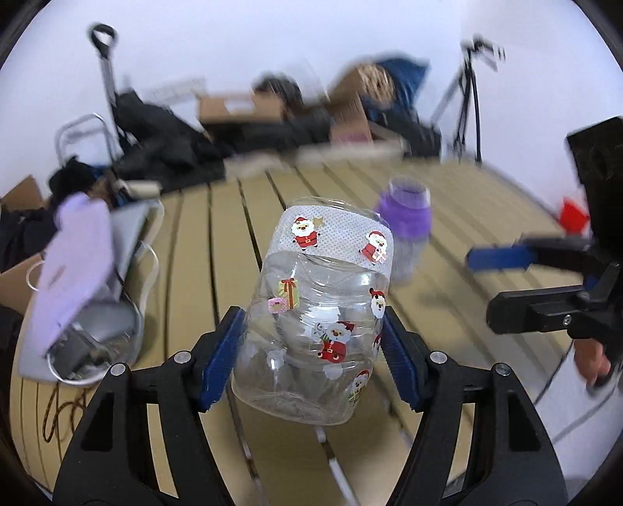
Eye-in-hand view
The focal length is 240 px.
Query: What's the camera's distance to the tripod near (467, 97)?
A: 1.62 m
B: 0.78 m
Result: B
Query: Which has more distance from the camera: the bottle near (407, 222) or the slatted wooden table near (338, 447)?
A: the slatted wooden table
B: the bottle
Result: B
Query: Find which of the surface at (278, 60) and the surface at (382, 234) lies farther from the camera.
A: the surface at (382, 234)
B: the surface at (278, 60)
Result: B
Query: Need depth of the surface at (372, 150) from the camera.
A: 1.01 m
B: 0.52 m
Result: B
